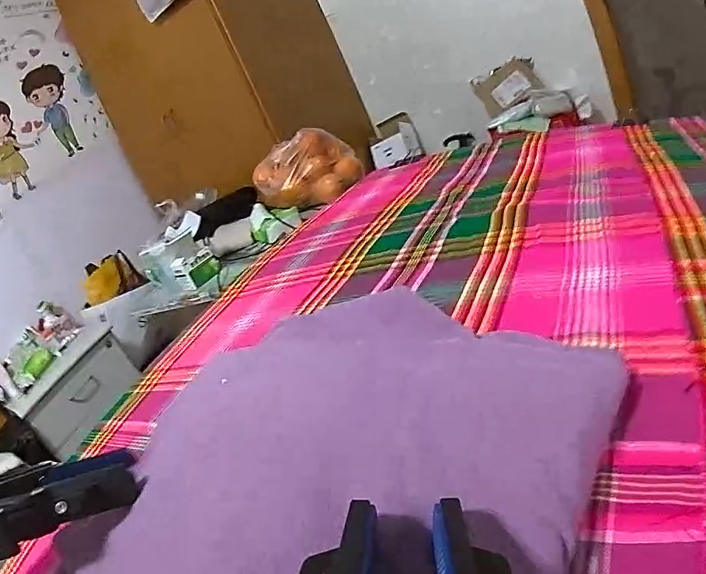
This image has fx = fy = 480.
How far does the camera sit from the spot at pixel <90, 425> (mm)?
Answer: 1242 mm
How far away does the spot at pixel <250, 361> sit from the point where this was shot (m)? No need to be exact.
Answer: 0.24 m
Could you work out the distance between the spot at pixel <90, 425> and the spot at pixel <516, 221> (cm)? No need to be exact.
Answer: 135 cm
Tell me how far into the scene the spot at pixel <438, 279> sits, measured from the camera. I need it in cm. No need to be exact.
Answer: 32 cm
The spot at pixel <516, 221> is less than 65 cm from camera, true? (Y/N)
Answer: Y
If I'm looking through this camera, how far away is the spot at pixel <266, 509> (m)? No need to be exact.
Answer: 0.15 m
